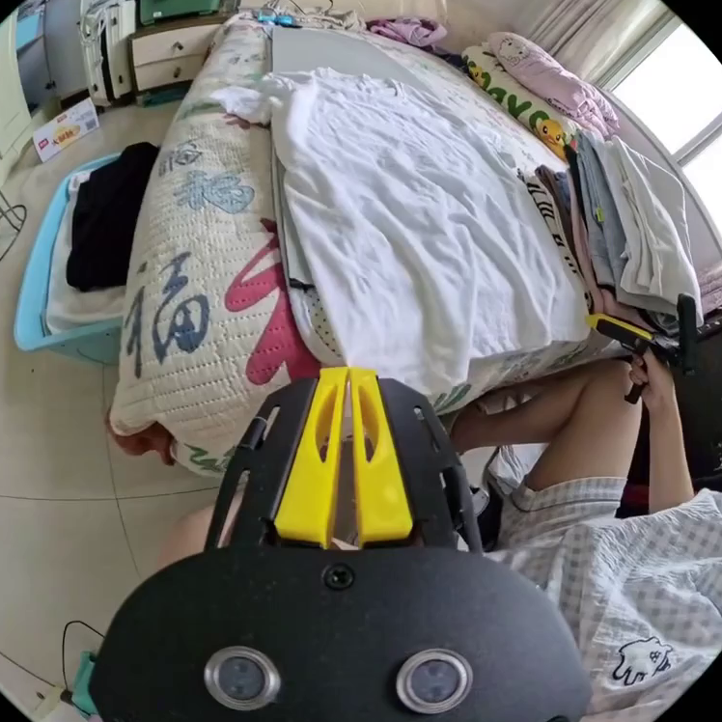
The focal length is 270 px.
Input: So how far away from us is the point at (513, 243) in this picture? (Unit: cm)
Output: 34.7
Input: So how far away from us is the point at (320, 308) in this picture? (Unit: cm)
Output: 20.8
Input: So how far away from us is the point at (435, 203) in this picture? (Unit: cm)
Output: 31.0
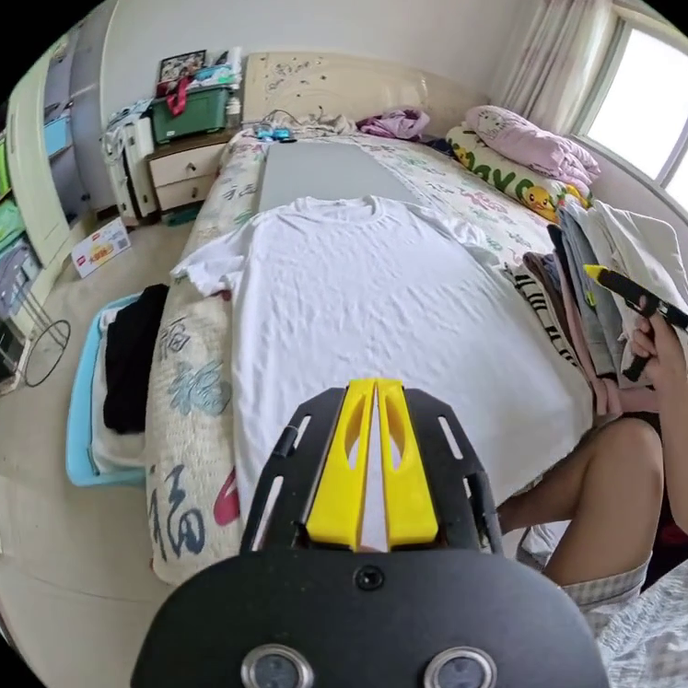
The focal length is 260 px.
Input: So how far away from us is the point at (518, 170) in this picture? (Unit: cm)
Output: 99.8
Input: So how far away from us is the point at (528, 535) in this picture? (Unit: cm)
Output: 54.4
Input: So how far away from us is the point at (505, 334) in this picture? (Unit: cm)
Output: 37.6
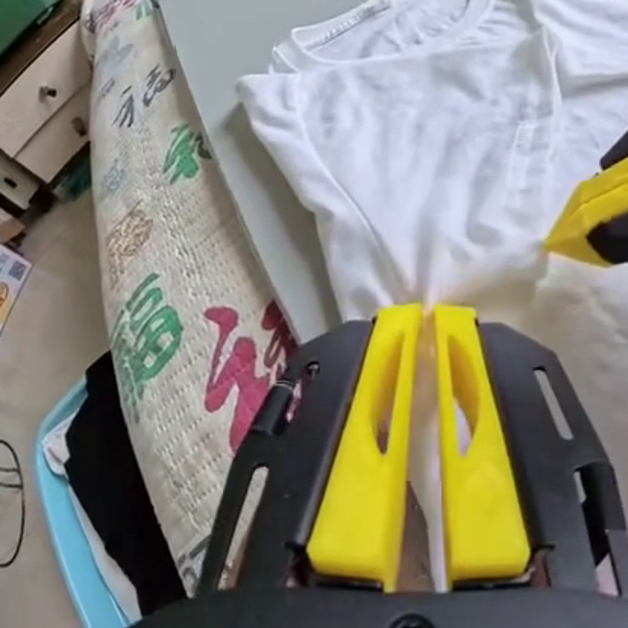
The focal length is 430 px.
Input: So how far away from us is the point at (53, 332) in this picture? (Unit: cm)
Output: 127.6
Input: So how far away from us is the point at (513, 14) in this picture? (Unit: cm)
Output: 26.9
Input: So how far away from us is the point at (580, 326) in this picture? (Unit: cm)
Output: 16.8
